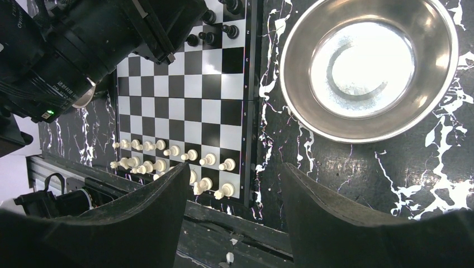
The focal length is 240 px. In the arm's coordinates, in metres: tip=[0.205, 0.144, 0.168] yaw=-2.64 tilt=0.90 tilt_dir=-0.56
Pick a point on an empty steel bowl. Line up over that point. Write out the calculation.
Empty steel bowl: pixel (313, 119)
Where the gripper would land: (306, 141)
Gap right in the image ≈ 0.015 m
Gap up in the image ≈ 0.027 m
Image right, in the arm's axes = (cos(yaw), sin(yaw)) = (cos(-2.64), sin(-2.64)) = (-0.877, -0.481)
Image up, in the arm's axes = (-sin(yaw), cos(yaw)) = (0.481, -0.877)
Move = gap right × image right + gap up × image up = 0.015 × (-0.877, -0.481) + 0.027 × (0.481, -0.877) = (0.000, -0.031) m
Target = tip + move = (0.205, 0.144) + (0.000, -0.031) = (0.205, 0.113) m
Distance to move = √(0.000² + (-0.031)²) = 0.031 m
Lined up before the move (within 0.02 m)? 0.031 ≥ 0.02, so no
